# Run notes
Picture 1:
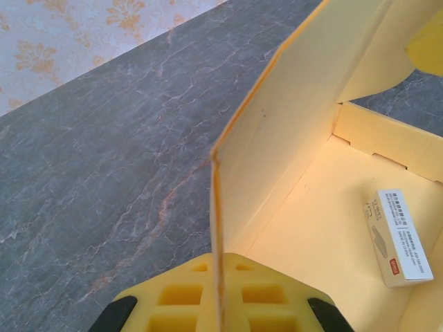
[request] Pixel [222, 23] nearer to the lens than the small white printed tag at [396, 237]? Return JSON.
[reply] {"answer": false}
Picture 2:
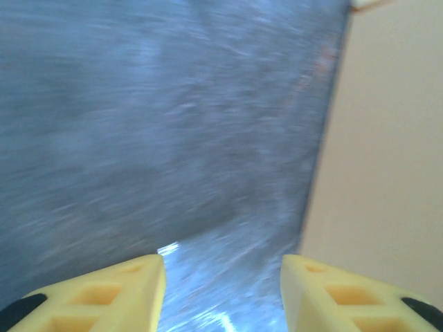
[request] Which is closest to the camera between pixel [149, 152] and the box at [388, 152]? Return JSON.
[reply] {"answer": "pixel [149, 152]"}
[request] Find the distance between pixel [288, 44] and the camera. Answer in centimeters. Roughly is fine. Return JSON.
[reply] {"answer_cm": 11}
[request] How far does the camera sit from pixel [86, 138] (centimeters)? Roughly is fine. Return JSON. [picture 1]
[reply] {"answer_cm": 33}
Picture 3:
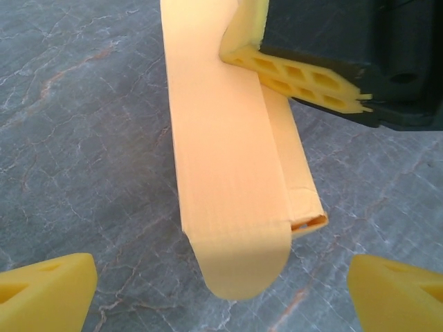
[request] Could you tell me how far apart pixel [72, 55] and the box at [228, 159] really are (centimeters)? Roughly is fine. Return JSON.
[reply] {"answer_cm": 22}
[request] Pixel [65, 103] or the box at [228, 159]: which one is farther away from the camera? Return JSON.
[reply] {"answer": "pixel [65, 103]"}
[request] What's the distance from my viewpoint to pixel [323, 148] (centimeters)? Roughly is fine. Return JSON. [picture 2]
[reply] {"answer_cm": 13}
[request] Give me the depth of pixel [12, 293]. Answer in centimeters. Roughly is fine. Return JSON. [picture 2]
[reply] {"answer_cm": 7}
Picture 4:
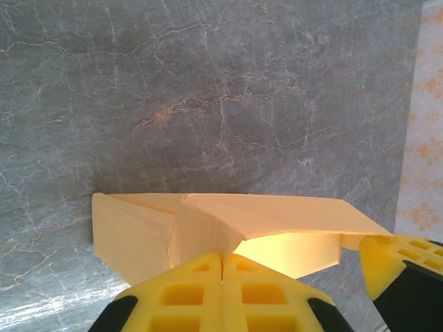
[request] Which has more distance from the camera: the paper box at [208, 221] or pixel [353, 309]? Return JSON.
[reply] {"answer": "pixel [353, 309]"}
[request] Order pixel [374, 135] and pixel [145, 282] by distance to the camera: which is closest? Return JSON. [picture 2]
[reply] {"answer": "pixel [145, 282]"}
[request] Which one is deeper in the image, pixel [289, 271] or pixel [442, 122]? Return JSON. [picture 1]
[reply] {"answer": "pixel [442, 122]"}
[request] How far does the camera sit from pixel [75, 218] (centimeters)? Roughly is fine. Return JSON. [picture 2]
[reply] {"answer_cm": 7}
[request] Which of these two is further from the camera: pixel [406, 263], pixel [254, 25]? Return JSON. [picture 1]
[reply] {"answer": "pixel [254, 25]"}
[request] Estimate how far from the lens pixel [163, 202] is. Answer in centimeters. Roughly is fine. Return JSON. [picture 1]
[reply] {"answer_cm": 25}
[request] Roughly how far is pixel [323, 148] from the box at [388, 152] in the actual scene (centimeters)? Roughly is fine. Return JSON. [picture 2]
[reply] {"answer_cm": 3}
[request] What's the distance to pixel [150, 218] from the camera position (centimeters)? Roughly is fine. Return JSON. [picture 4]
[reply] {"answer_cm": 14}
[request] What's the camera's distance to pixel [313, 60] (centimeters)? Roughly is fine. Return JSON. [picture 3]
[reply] {"answer_cm": 8}
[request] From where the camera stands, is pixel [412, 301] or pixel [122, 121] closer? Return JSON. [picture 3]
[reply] {"answer": "pixel [412, 301]"}
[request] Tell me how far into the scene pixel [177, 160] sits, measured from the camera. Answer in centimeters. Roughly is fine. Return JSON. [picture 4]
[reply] {"answer_cm": 23}
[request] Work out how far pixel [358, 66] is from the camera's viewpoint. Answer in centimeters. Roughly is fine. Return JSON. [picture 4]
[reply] {"answer_cm": 41}
